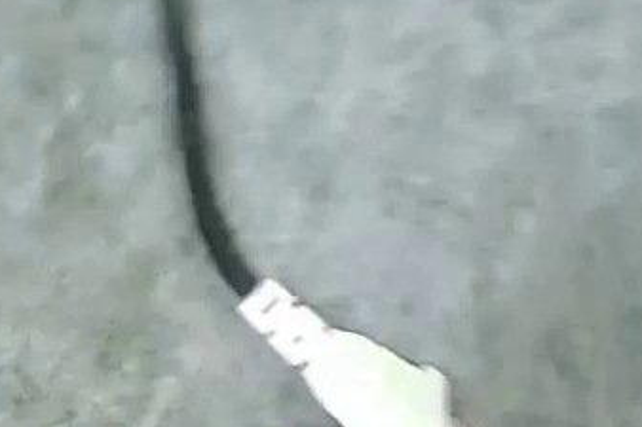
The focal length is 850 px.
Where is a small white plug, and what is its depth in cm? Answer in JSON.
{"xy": [386, 401], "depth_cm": 16.4}
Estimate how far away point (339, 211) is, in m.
0.15
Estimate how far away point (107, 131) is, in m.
0.13
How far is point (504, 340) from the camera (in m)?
0.17
